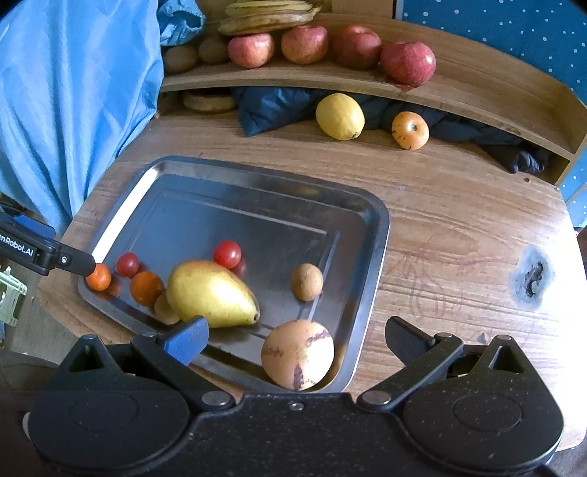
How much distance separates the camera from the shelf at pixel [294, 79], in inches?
11.5 inches
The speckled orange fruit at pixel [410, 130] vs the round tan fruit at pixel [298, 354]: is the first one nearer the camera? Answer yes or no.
no
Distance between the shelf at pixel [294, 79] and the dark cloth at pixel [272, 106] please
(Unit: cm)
4.9 centimeters
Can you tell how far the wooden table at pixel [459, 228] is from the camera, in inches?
9.7 inches
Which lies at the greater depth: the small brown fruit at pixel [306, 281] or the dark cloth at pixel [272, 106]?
the dark cloth
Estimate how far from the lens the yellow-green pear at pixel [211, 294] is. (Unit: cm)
18.3 centimeters
